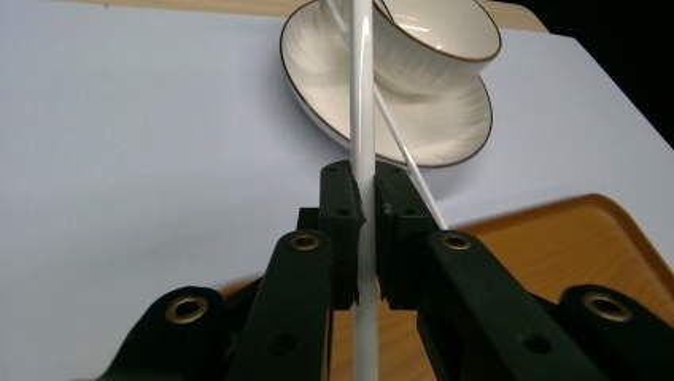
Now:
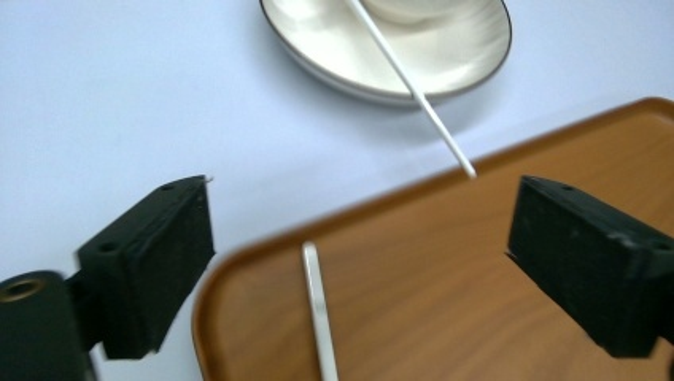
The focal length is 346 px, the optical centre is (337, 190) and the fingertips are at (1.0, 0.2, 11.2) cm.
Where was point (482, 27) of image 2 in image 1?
[467, 110]
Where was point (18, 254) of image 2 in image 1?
out of view
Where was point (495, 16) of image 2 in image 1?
[479, 103]
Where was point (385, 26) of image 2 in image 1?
[385, 92]
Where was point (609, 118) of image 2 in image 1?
[563, 207]
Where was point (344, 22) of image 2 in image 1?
[349, 82]
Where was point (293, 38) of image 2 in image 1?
[301, 87]
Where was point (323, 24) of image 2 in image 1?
[330, 81]
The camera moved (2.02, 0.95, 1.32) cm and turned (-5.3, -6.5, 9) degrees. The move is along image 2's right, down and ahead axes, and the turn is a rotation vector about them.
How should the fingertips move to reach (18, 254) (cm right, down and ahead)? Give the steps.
Same point in image 1: out of view, so can't triangulate
Estimated depth ~ 16.4 cm
Right of the camera ~ -15.3 cm
Down from the camera ~ 3.1 cm
Offset = (right, down, depth) - fingertips = (-15.3, 3.1, 16.4) - (1.0, 0.2, 11.2) = (-16.3, 2.9, 5.2) cm
Would closing now pinch that exact spot? no
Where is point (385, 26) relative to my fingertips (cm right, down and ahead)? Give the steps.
Same point in image 1: (385, 92)
Lens distortion: small
Without the rotation = (385, 92) rotated by (5.3, 6.5, -9) degrees = (408, 44)
Parallax in x = 408 - 385 = 23 px
Pixels from centre = 408 - 337 = 71 px
Depth = (focal length * move right - pixels from centre * move ahead) / parallax = (346 * 2.02 - 71 * 1.32) / 23 = (698.92 - 93.72) / 23 = 605.2 / 23 = 26.3 cm
Right of the camera = (x - centre x) * depth / focal length = (385 - 337) * 26.3 / 346 = 3.6 cm
Down from the camera = (y - centre y) * depth / focal length = (26 - 190) * 26.3 / 346 = -12.5 cm
Offset = (right, down, depth) - fingertips = (3.6, -12.5, 26.3) - (1.0, 0.2, 11.2) = (2.6, -12.7, 15.1) cm
Would closing now pinch that exact spot? no
